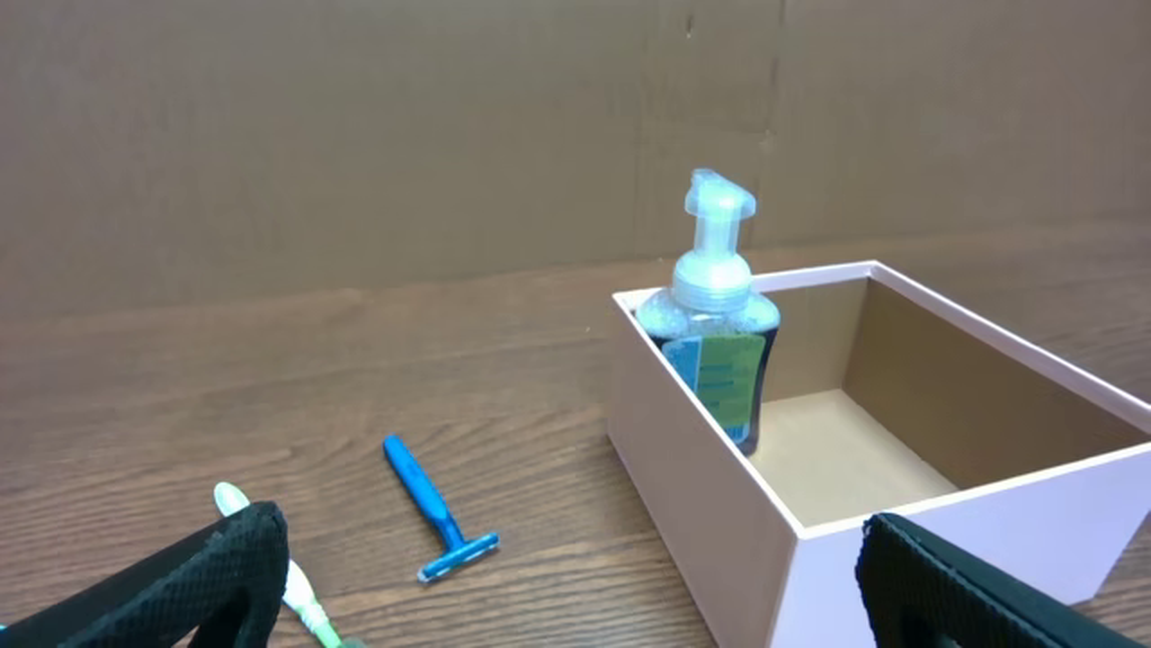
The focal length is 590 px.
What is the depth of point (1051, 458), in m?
0.301
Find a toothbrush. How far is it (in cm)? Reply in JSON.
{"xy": [301, 602], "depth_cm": 26.7}
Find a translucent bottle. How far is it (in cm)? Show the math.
Position in the image: (709, 321)
Endpoints: (651, 298), (780, 321)
Apparent size = √((780 − 651)² + (321 − 298)²) = 131 px
True size ≈ 7.2 cm
Distance from the camera = focal length × true size / apparent size = 590 × 7.2 / 131 = 32.4 cm
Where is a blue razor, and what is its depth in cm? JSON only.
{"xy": [464, 549], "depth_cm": 29.4}
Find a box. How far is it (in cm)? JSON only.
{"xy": [932, 423], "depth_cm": 36.2}
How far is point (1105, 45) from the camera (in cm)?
66.7
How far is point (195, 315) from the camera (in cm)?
54.0
